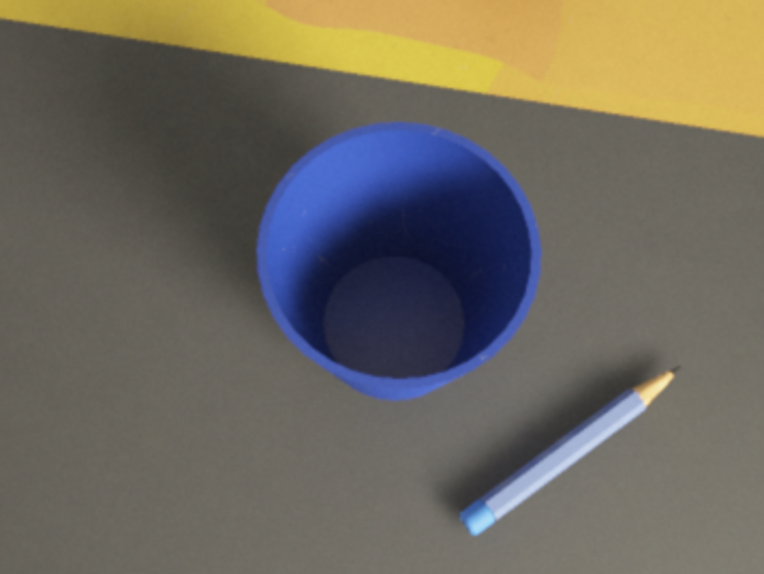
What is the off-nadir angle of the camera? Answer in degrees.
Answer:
19
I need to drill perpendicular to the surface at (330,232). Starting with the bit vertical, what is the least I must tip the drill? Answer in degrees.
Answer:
80
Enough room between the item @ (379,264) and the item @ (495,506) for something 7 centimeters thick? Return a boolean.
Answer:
False
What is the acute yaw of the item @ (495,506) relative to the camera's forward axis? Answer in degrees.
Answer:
53
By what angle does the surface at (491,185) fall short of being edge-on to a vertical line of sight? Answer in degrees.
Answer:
10
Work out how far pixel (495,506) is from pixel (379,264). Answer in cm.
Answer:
11
